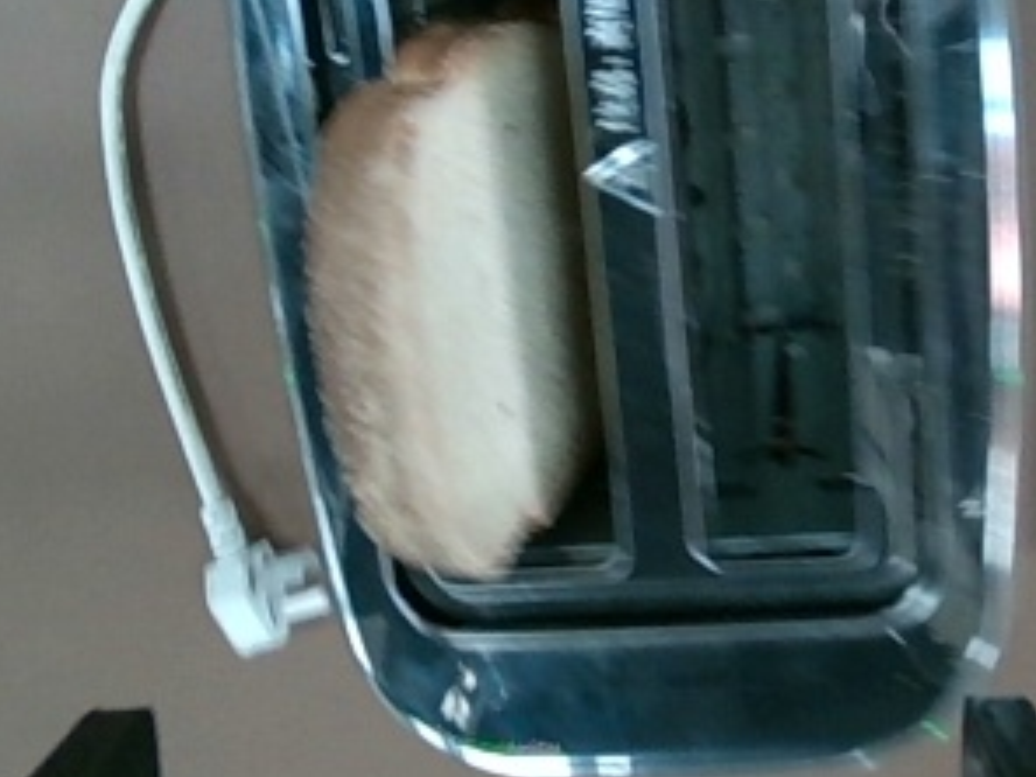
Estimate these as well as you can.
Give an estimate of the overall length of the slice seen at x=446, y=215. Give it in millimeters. Around 104 millimeters long.
